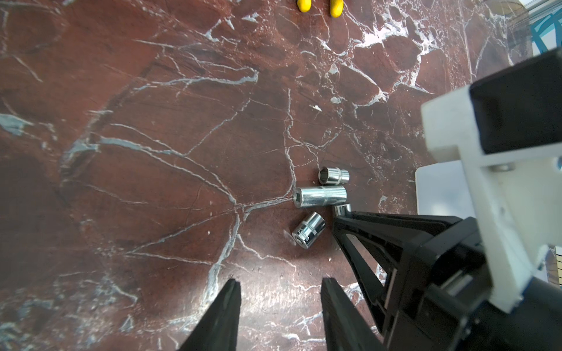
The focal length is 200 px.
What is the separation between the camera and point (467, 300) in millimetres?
78

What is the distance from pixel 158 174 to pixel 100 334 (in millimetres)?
92

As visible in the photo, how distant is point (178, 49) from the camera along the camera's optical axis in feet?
0.481

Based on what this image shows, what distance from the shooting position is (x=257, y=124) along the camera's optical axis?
16.7cm

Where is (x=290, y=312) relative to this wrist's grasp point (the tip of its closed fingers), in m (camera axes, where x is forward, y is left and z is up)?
(0.069, -0.009, -0.057)

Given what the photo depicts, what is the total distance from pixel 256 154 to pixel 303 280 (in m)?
0.109

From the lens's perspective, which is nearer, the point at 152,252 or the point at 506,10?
the point at 152,252

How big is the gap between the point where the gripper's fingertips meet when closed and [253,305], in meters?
0.075

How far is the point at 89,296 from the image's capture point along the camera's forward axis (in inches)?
4.49

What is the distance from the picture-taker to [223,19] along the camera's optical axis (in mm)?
163

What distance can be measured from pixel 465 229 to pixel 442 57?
0.310 meters

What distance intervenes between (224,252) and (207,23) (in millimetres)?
169

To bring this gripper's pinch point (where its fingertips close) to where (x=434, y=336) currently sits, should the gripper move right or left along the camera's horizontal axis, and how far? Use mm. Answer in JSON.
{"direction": "right", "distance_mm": 64}

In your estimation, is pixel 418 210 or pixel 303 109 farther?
pixel 418 210

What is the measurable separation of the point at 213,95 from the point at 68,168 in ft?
0.324

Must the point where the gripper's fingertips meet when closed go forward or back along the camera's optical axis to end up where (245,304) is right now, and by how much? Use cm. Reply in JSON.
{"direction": "forward", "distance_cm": 5.4}

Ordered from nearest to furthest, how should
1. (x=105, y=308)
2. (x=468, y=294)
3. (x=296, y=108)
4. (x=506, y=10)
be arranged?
1. (x=468, y=294)
2. (x=105, y=308)
3. (x=296, y=108)
4. (x=506, y=10)

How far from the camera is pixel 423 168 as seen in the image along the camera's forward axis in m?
0.238

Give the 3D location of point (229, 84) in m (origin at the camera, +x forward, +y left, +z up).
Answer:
(0.161, 0.041, 0.069)

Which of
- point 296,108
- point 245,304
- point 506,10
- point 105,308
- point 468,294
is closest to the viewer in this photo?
point 468,294

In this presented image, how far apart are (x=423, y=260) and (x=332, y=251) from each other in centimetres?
9.8

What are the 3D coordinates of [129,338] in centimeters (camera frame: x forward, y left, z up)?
(12.0, 9.2, -9.4)

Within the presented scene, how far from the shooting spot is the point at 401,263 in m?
0.105

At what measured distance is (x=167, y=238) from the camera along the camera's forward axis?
13.3 centimetres

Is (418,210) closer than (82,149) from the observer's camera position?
No

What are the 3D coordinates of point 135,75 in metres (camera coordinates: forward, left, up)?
(0.134, 0.098, 0.063)

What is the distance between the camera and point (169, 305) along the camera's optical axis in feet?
0.426
